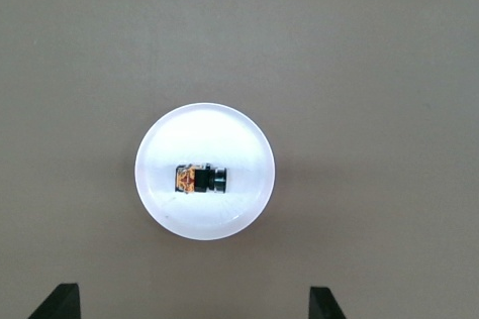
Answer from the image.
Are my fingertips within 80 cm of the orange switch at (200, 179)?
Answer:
yes
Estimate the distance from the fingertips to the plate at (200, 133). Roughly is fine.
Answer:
about 37 cm
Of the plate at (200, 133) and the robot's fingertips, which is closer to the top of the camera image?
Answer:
the plate at (200, 133)
